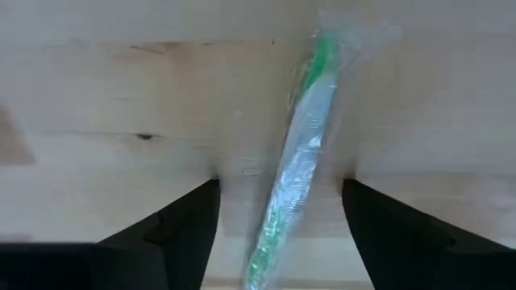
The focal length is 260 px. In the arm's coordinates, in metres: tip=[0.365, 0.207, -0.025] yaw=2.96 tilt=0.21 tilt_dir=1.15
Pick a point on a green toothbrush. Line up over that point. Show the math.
Green toothbrush: at (297, 162)
Where the gripper would land: (283, 190)
Gap right in the picture ~ 0.003 m
Gap up in the picture ~ 0.026 m
Picture right, in the arm's axes = (cos(yaw), sin(yaw)) = (cos(2.96), sin(2.96)) = (-0.984, 0.181)
Picture up, in the arm's axes = (-sin(yaw), cos(yaw)) = (-0.181, -0.984)
Move = gap right * picture right + gap up * picture up = 0.003 * (-0.984, 0.181) + 0.026 * (-0.181, -0.984) = (-0.008, -0.025) m
New position = tip + move = (0.365, 0.207) + (-0.008, -0.025) = (0.357, 0.182) m
Length of the move = sqrt((-0.008)**2 + (-0.025)**2) = 0.026 m
Already lined up (within 0.02 m)? 0.026 >= 0.02, so no
